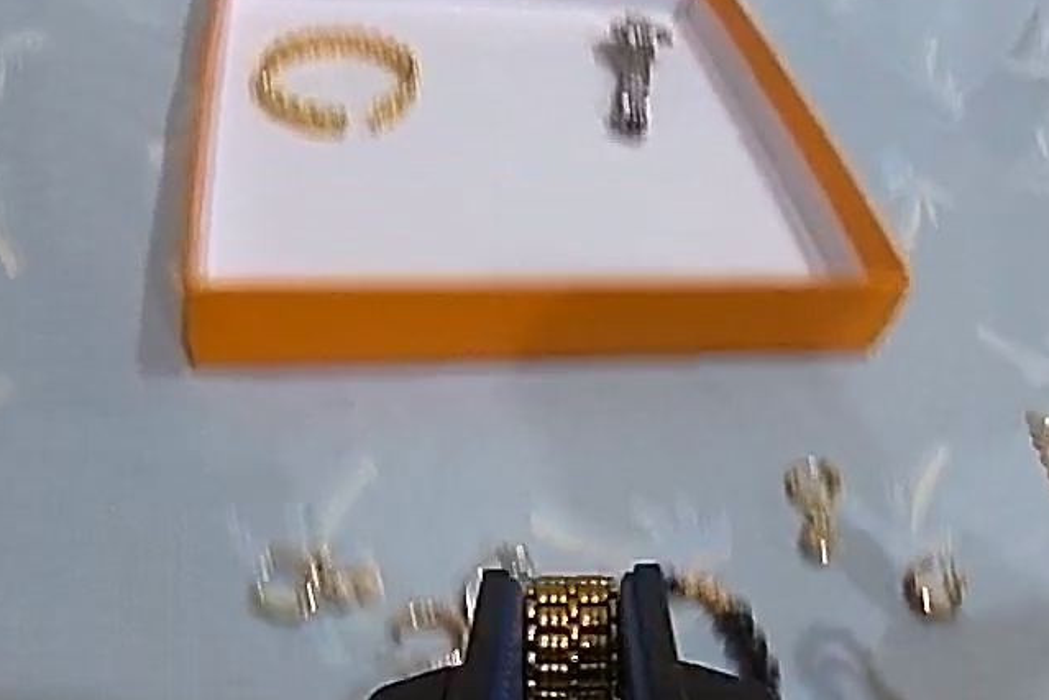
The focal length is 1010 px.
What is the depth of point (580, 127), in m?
0.368
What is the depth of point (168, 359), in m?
0.258
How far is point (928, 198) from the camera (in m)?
0.388
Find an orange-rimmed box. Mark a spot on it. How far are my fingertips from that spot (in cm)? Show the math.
Where the fingertips would meet: at (566, 597), depth ≈ 13.1 cm
Orange-rimmed box: at (499, 221), depth ≈ 32.5 cm
Ahead = object depth - fingertip depth = 32.5 - 13.1 = 19.4 cm
Right of the fingertips ≈ -2.2 cm
Down from the fingertips ≈ -7.1 cm
Total distance = √(ahead² + right² + down²) = √(19.4² + (-2.2)² + (-7.1)²) = 20.8 cm
